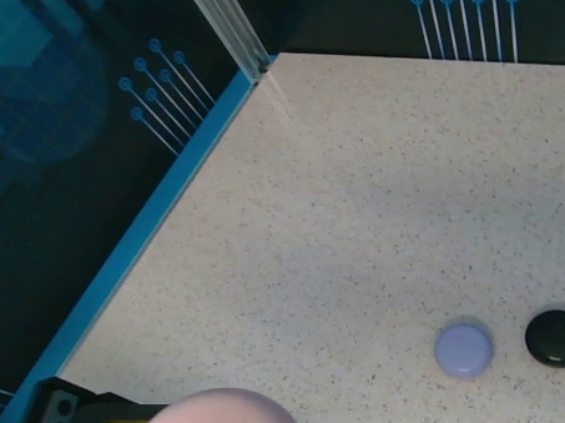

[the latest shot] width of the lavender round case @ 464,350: 4.9 cm
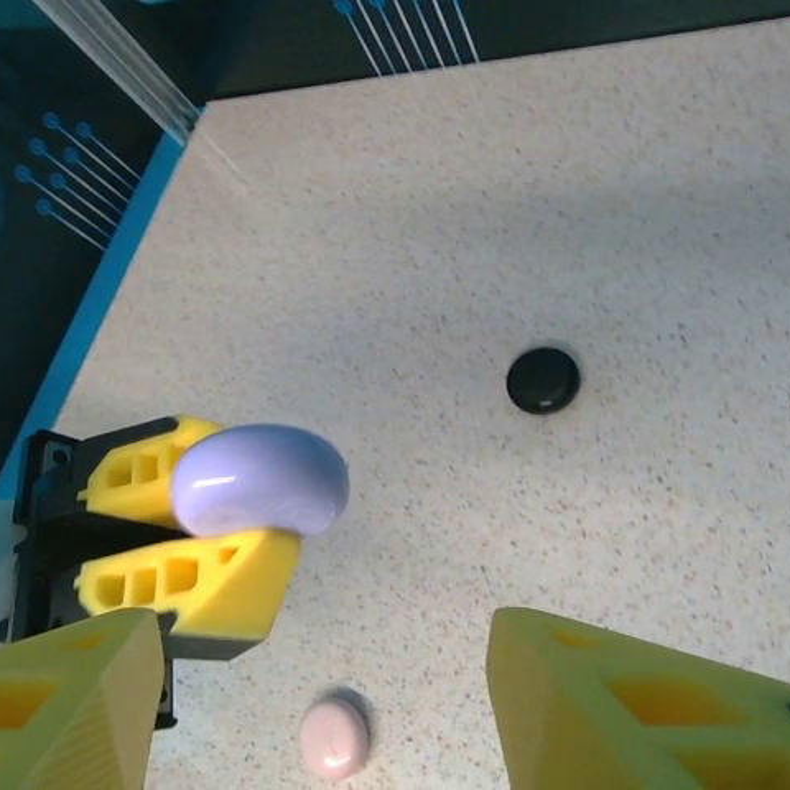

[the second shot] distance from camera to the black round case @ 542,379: 43.9 cm
